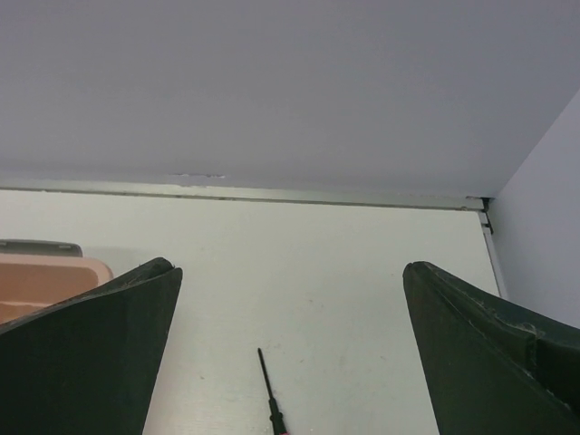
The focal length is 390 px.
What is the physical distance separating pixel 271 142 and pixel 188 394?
1.155 feet

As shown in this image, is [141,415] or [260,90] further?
[260,90]

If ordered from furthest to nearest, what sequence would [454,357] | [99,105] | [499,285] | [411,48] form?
[499,285] > [99,105] > [411,48] > [454,357]

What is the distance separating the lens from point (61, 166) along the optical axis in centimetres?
63.9

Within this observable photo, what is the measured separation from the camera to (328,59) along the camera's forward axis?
450 mm

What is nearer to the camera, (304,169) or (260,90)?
(260,90)

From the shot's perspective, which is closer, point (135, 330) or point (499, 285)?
point (135, 330)

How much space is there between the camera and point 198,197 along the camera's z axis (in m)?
0.646

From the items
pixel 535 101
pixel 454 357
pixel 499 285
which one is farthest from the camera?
pixel 499 285

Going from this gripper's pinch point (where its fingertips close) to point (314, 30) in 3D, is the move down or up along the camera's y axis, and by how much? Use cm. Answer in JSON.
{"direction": "up", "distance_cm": 21.9}

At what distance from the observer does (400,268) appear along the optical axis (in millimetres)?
581

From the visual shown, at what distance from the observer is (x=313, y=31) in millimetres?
420

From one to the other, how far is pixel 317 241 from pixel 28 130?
452mm

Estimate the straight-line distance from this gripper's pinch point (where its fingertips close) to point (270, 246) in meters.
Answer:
0.448

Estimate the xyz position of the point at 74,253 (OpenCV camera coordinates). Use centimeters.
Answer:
(-24.2, 4.0, 44.4)

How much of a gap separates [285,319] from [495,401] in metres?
0.467

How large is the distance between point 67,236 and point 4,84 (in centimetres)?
22.2

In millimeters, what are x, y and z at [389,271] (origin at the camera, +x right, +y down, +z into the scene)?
(147, 80, 578)

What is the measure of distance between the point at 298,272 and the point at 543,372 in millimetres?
512

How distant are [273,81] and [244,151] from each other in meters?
0.141

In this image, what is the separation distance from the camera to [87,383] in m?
0.087

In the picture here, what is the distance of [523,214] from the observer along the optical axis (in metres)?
0.576

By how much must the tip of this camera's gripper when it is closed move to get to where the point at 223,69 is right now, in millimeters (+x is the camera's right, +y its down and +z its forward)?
(-79, -194, 319)

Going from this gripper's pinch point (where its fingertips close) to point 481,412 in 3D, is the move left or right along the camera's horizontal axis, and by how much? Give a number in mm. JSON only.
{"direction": "right", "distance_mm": 44}

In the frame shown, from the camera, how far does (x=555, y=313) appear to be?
19.63 inches

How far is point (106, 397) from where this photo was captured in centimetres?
9.5

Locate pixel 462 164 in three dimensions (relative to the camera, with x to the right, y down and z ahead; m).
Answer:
(0.264, -0.081, 0.594)
